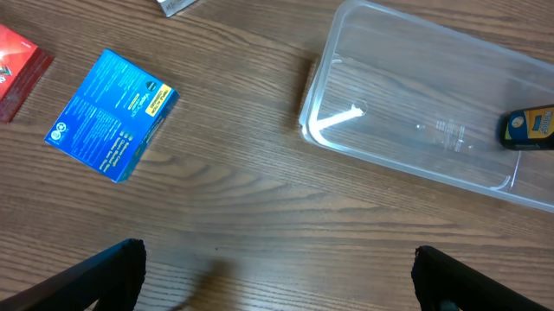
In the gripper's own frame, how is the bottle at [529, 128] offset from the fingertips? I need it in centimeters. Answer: 29.4 cm right / 4.1 cm down / 23.7 cm forward
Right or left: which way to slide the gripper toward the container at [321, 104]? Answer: right
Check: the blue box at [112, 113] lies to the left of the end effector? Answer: yes
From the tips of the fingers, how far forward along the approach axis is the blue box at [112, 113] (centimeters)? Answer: about 19.9 cm
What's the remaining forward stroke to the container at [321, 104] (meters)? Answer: about 0.258 m
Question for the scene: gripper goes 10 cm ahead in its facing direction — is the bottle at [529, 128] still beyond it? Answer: yes
